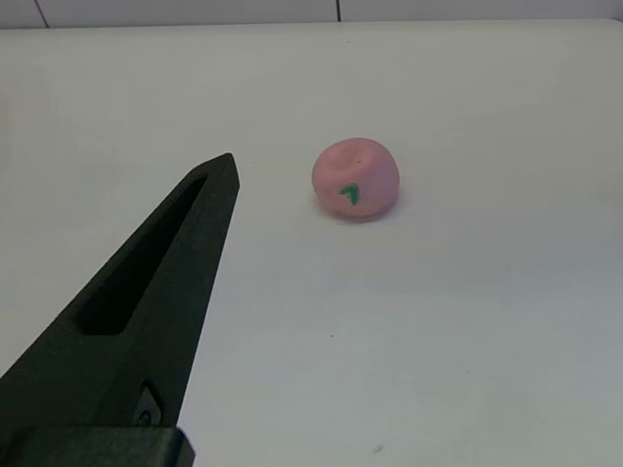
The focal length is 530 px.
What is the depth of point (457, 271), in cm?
32.7
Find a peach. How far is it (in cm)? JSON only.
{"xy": [355, 180], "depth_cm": 35.0}
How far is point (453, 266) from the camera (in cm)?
33.1
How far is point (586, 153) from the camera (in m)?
0.420
